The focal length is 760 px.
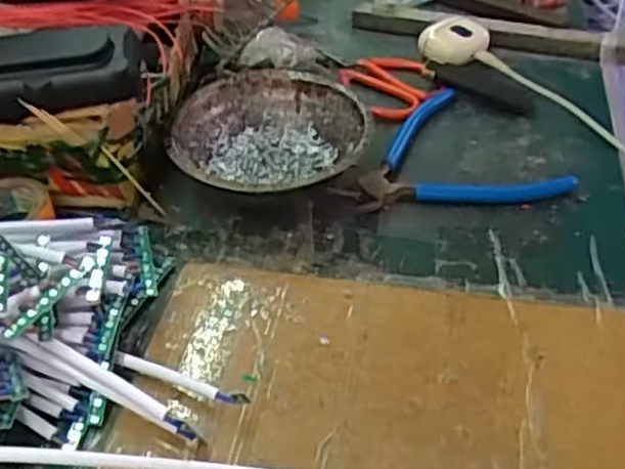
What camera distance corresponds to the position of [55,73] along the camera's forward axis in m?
0.425

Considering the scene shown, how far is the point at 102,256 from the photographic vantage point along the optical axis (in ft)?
1.287

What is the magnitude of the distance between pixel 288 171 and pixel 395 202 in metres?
0.072

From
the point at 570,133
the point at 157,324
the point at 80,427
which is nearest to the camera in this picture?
the point at 80,427

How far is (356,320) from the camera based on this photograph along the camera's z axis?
40.6cm

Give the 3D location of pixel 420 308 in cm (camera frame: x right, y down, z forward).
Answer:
(5.9, 4.0, 41.3)

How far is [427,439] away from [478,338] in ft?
0.234

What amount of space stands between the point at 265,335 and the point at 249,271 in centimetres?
4.9

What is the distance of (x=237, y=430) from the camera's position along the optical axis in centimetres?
36.0

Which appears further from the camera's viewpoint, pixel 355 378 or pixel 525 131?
pixel 525 131

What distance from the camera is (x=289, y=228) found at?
46.1 cm

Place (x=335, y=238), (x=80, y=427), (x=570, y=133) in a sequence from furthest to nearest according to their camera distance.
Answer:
(x=570, y=133)
(x=335, y=238)
(x=80, y=427)

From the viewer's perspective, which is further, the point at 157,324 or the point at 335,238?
the point at 335,238

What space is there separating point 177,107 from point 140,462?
250 mm

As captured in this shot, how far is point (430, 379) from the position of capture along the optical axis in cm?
37.7

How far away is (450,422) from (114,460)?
153 millimetres

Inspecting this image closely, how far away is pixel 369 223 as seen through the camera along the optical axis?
0.468 meters

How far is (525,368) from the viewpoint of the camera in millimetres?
382

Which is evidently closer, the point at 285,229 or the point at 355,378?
the point at 355,378

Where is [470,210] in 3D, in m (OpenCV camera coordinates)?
(0.099, -0.015, 0.477)

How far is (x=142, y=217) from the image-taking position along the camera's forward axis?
18.30 inches

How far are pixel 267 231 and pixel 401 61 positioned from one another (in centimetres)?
21.7

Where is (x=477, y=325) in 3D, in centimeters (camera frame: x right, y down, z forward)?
(8.8, 4.8, 40.6)
